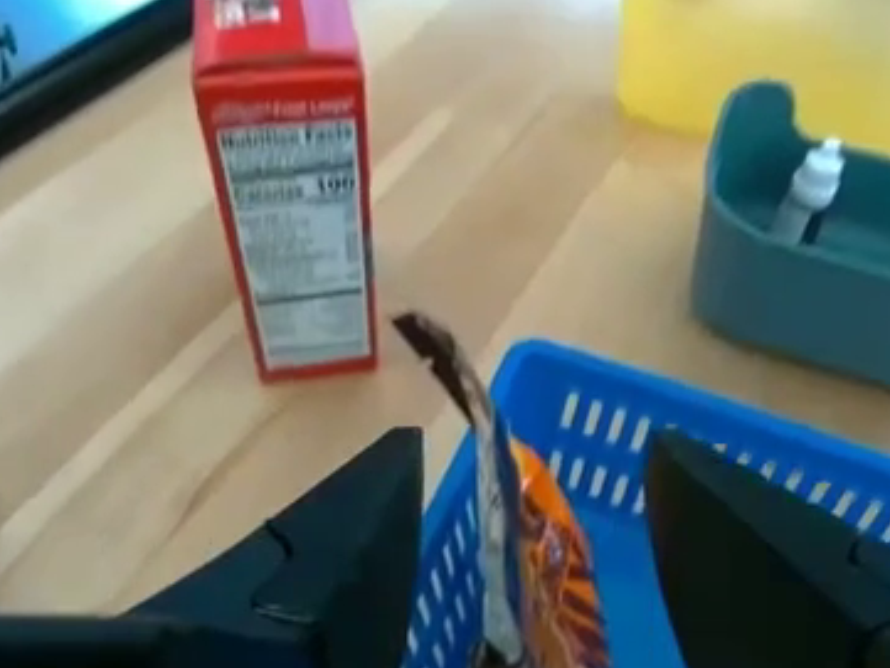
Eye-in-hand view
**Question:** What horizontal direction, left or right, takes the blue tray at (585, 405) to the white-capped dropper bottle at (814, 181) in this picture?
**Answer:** Right.

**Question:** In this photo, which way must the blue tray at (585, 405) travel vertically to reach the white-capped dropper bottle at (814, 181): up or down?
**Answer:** Up.

